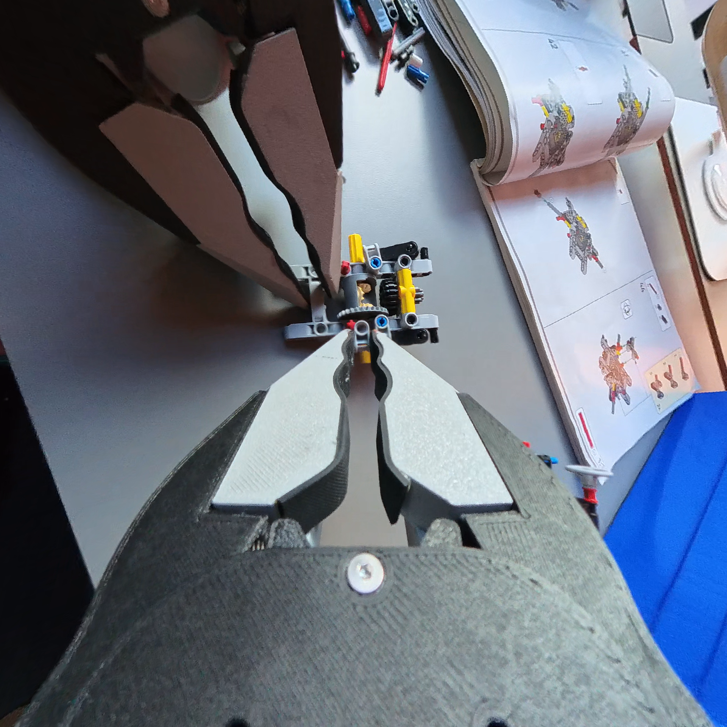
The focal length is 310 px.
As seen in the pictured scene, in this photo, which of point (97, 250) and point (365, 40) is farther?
point (365, 40)

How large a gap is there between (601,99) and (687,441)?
0.969 feet

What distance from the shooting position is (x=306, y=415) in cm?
8.7

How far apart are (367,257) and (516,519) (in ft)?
0.447

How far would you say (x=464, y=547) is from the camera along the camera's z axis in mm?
60

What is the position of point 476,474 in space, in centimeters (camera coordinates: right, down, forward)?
(2.6, 2.6, 7.1)

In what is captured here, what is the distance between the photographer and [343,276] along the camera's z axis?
165mm

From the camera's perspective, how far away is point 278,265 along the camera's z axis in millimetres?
138

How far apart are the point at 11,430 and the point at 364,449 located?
8.89 inches

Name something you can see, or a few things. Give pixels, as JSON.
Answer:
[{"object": "yellow axle stub", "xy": [365, 356]}, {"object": "small grey connector", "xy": [361, 327]}]

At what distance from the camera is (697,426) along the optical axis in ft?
0.923

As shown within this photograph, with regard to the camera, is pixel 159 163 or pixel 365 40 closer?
pixel 159 163

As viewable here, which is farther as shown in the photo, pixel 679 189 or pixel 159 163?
pixel 679 189

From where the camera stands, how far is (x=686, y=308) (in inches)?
13.32

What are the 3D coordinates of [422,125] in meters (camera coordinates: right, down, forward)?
(0.042, -0.171, 0.219)

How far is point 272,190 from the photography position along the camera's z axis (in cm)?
17.3

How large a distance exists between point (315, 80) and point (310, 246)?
0.185ft

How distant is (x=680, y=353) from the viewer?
0.313m
